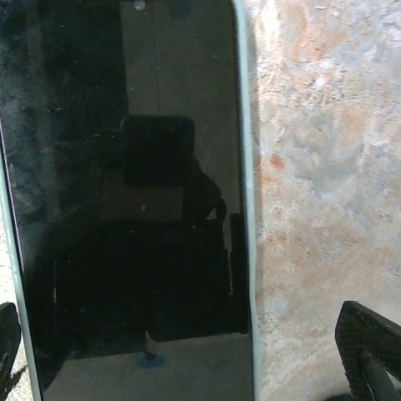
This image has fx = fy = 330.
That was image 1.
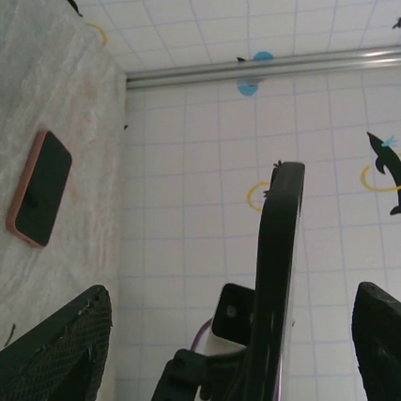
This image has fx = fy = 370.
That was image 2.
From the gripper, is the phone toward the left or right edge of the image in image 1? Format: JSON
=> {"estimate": "left"}
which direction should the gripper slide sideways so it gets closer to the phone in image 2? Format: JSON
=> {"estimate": "right"}
